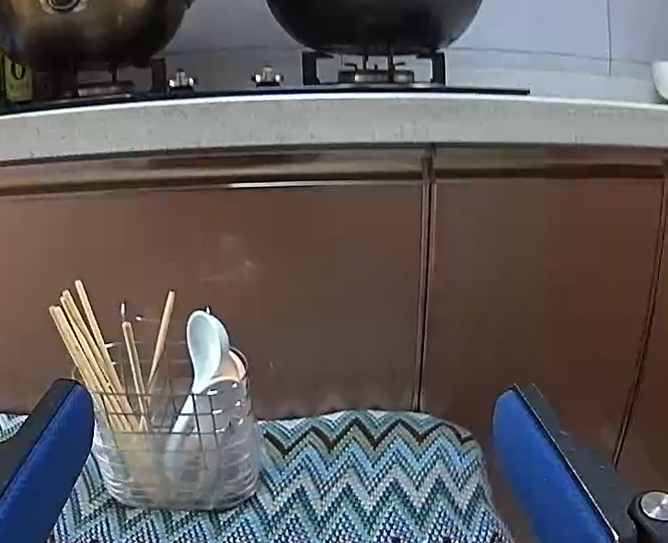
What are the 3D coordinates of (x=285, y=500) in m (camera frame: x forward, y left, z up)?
(0.466, 0.039, -0.200)

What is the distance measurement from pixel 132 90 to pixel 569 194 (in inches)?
24.52

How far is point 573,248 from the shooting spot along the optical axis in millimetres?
580

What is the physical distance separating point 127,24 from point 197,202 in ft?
1.089

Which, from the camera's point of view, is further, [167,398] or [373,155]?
[373,155]

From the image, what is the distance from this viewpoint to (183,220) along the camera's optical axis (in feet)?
1.736

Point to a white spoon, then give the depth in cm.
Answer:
(205, 342), 43.9 cm

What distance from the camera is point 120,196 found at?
0.515 metres

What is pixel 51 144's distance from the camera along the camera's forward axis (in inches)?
19.07

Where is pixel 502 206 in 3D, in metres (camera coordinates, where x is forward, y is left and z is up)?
(0.555, -0.172, 0.064)

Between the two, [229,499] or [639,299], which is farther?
[639,299]

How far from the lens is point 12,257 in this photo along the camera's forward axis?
52.4 cm

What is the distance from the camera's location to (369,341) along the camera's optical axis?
591mm

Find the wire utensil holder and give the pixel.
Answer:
(180,453)

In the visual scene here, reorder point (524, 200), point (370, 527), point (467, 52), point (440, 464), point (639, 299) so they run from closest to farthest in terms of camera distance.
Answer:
point (370, 527) < point (440, 464) < point (524, 200) < point (639, 299) < point (467, 52)

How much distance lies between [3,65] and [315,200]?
0.741m

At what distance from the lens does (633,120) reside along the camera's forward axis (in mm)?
527

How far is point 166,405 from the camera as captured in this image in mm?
456

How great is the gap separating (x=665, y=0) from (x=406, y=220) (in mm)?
1024
